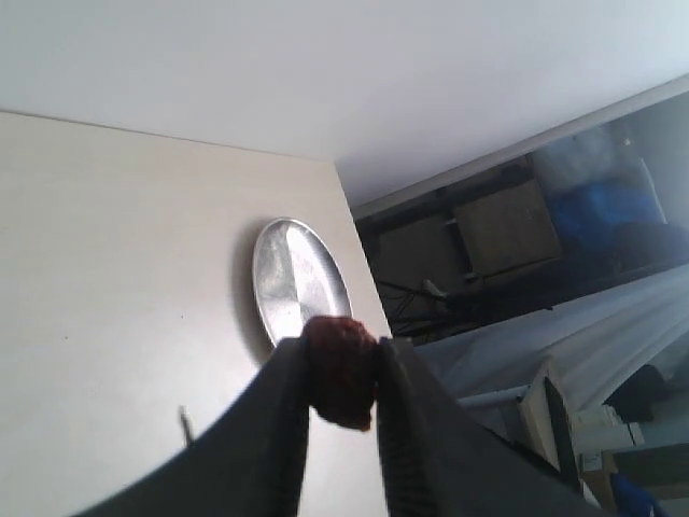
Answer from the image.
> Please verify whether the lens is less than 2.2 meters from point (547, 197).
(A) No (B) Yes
A
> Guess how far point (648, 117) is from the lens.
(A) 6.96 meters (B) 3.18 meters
B
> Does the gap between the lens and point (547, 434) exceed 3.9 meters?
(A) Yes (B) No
B
